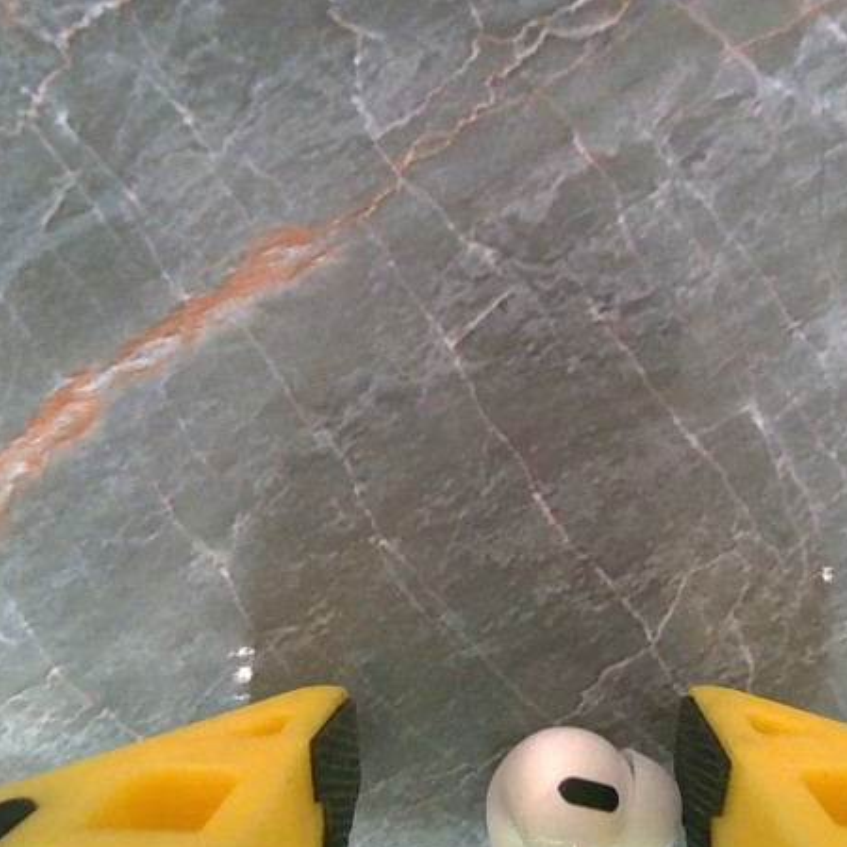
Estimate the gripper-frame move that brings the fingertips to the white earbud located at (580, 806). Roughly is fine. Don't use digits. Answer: right one centimetre; down zero centimetres; back one centimetre
